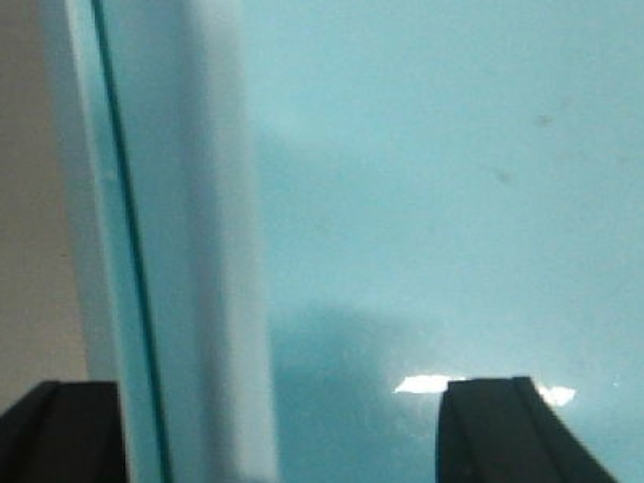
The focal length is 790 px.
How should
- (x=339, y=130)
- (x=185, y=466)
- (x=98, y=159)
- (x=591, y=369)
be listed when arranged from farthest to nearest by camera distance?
(x=591, y=369)
(x=339, y=130)
(x=98, y=159)
(x=185, y=466)

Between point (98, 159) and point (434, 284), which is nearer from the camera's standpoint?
point (98, 159)

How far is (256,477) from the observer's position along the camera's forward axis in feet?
0.27

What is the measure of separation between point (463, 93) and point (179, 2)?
4.75 inches

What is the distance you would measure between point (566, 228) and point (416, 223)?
0.141ft

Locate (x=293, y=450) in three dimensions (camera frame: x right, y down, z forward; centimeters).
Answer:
(-0.7, 4.7, 18.2)

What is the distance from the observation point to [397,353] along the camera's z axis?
183 millimetres

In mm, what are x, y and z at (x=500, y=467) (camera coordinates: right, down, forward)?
(19, 24, 89)

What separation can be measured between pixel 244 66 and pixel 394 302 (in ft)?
0.21

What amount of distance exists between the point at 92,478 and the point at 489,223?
0.13 m

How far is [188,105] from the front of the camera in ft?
0.27

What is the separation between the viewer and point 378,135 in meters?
0.18

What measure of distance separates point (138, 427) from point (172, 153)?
0.108ft

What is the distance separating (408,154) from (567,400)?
0.244 feet

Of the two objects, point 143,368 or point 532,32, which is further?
point 532,32

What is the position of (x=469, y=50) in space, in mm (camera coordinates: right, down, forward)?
(35, -46, 190)

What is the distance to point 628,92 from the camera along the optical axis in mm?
211

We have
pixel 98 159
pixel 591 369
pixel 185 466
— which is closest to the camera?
pixel 185 466

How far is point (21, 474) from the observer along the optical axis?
0.09 m

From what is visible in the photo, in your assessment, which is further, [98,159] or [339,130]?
[339,130]

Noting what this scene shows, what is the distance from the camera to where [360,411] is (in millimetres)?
181

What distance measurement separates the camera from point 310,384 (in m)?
0.18

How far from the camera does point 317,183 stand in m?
0.18
